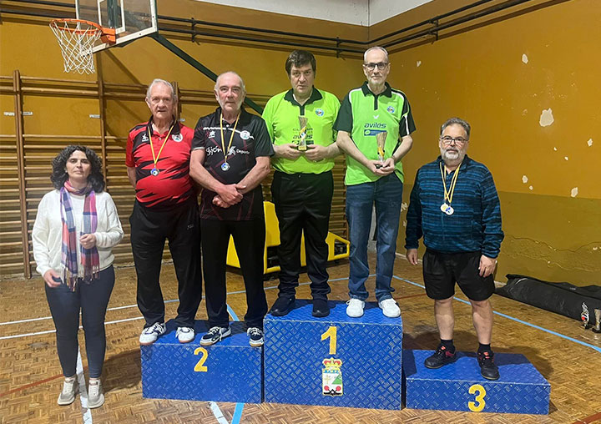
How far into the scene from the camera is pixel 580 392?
2.74 m

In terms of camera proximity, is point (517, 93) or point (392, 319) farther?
point (517, 93)

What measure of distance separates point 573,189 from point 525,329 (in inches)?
65.9

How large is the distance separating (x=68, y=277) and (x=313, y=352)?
1.46 m

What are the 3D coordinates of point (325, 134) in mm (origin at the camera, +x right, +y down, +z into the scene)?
(157, -476, 2660)

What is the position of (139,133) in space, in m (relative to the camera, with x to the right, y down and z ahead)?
(-0.96, -0.47, 2.58)

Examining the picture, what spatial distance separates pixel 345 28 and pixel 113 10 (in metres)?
3.69

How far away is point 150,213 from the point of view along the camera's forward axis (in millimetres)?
2531

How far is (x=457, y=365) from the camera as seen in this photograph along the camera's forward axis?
2.67 meters

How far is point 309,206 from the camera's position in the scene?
2645mm

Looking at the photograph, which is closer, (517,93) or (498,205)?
(498,205)

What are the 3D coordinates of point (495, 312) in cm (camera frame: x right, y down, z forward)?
(191, 99, 423)

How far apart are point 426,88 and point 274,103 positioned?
4.14 metres

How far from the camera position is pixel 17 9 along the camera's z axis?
17.2 feet

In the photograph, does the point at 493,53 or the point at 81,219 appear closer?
the point at 81,219

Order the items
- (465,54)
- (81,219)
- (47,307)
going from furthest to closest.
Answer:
(465,54), (47,307), (81,219)

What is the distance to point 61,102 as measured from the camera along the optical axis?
5.62 meters

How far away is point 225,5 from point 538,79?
14.2 ft

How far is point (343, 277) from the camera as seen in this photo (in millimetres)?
5574

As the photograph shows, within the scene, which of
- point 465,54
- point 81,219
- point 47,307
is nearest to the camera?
point 81,219

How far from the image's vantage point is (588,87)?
428 cm

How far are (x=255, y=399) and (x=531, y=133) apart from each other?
4.12 metres

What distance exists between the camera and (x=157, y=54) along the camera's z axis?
19.8ft
